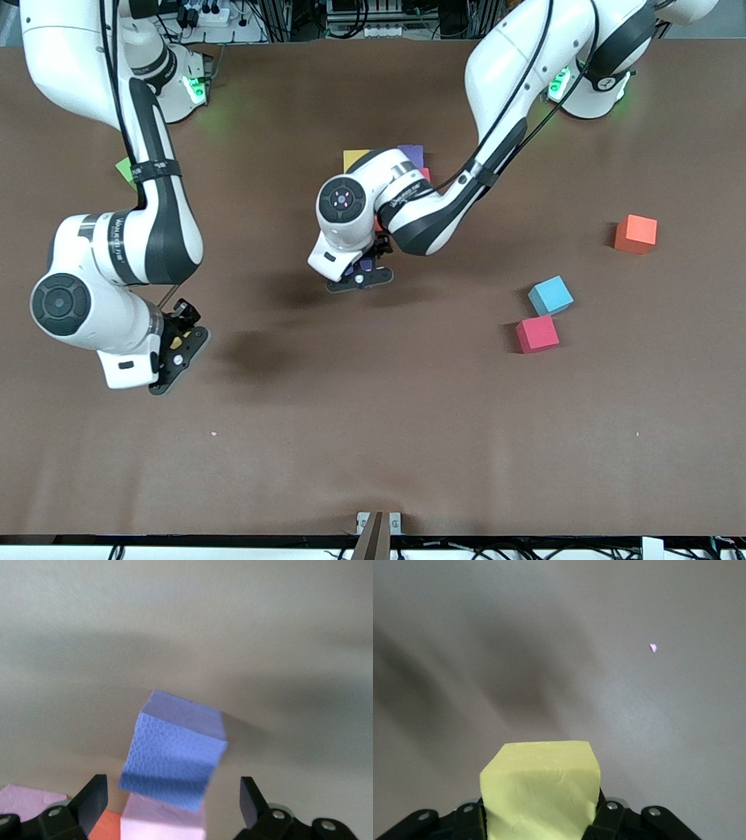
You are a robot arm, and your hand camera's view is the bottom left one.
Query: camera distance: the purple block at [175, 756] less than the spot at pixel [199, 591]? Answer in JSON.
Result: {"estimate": true}
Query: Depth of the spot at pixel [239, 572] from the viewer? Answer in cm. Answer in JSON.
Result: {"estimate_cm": 17.2}
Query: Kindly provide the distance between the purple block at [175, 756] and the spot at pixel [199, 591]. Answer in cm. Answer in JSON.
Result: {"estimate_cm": 12.7}
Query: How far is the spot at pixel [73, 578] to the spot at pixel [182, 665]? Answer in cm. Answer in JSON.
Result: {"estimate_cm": 10.9}
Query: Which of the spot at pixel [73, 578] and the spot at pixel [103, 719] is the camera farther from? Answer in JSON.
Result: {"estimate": "spot at pixel [103, 719]"}
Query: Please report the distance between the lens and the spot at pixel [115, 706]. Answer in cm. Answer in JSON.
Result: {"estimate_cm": 20.4}
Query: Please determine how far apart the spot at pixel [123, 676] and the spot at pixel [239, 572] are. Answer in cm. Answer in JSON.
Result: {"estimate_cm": 12.5}
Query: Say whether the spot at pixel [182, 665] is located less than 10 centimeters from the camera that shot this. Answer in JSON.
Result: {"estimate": false}
